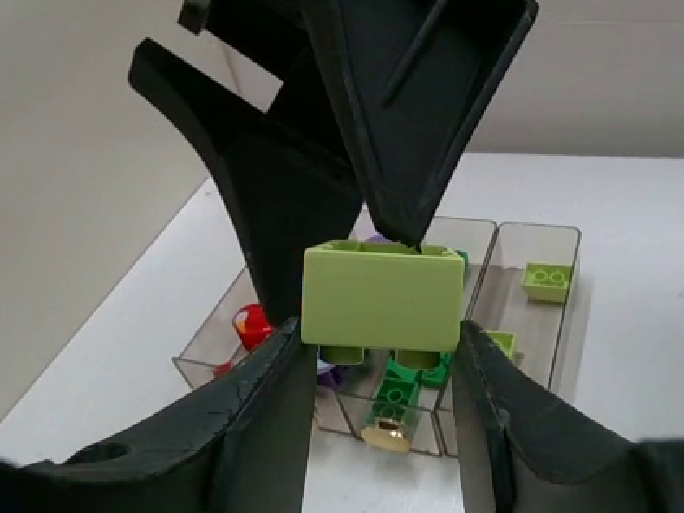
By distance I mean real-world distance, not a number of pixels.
The spot at 127,143 lies at a distance from the spot at 455,499 of about 21.5 inches.
From where the picture was taken, the spot at 335,67 is about 6.1 inches away.
The vector from the spot at 441,338 to the spot at 335,67 has a length of 2.9 inches.
In camera coordinates, the spot at 346,388 has a depth of 22.5 inches.
The spot at 558,60 sits 28.7 inches from the camera.
Measured from the camera, the closer of the spot at 127,143 and the spot at 455,499 is the spot at 455,499.
